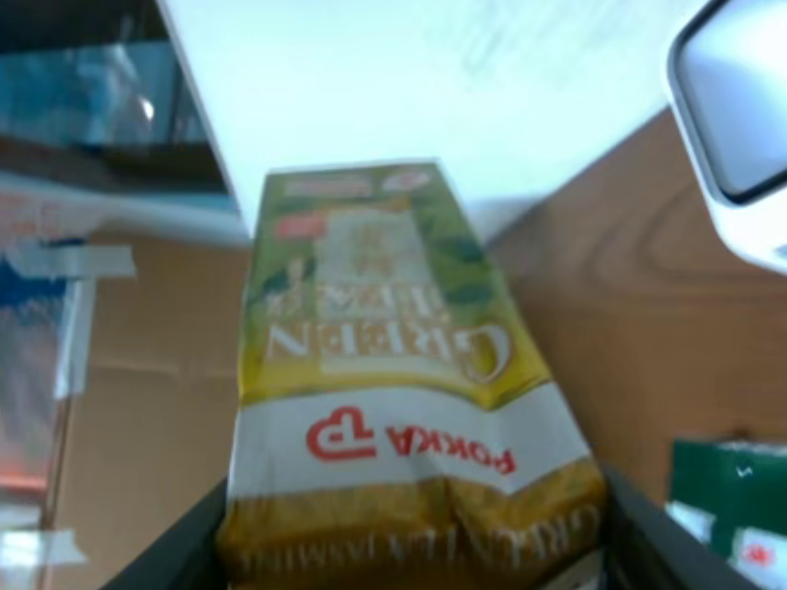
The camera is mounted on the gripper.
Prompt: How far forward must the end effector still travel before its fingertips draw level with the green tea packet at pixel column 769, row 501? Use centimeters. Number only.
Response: 15.5

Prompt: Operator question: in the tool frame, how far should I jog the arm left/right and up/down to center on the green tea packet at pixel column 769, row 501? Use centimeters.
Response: right 18.1 and down 14.2

